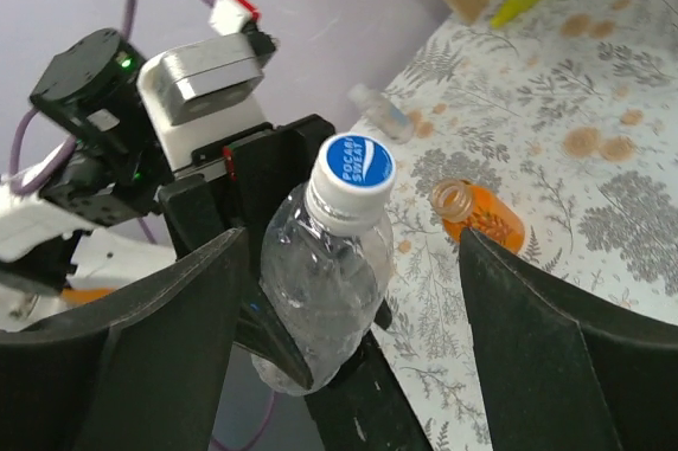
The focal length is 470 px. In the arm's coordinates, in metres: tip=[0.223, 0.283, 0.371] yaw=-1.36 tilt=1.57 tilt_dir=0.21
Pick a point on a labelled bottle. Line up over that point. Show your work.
Labelled bottle: pixel (464, 204)
Spot straight below the gripper: (659, 430)
Gap right in the picture ~ -0.075 m
Gap up in the picture ~ 0.192 m
Picture right, in the arm's axes = (cos(yaw), sin(yaw)) = (cos(-1.36), sin(-1.36)) = (0.209, -0.978)
Picture up, in the arm's axes = (-sin(yaw), cos(yaw)) = (0.978, 0.209)
Move = gap right * picture right + gap up * picture up = -0.075 * (0.209, -0.978) + 0.192 * (0.978, 0.209) = (0.172, 0.113) m
Target = tip + move = (0.223, 0.283) + (0.172, 0.113) = (0.395, 0.396) m
Distance to move = sqrt(0.172**2 + 0.113**2) = 0.206 m
Lined up before the move (within 0.02 m)? 0.206 >= 0.02, so no
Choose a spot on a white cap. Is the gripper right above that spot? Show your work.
White cap: pixel (352, 179)
Spot straight below the gripper: (659, 430)
Gap right in the picture ~ 0.000 m
Gap up in the picture ~ 0.025 m
Picture right, in the arm's axes = (cos(yaw), sin(yaw)) = (cos(-1.36), sin(-1.36)) = (0.209, -0.978)
Picture up, in the arm's axes = (-sin(yaw), cos(yaw)) = (0.978, 0.209)
Move = gap right * picture right + gap up * picture up = 0.000 * (0.209, -0.978) + 0.025 * (0.978, 0.209) = (0.024, 0.005) m
Target = tip + move = (0.223, 0.283) + (0.024, 0.005) = (0.247, 0.288) m
Distance to move = sqrt(0.024**2 + 0.005**2) = 0.025 m
Lined up (within 0.02 m)? 0.025 >= 0.02, so no
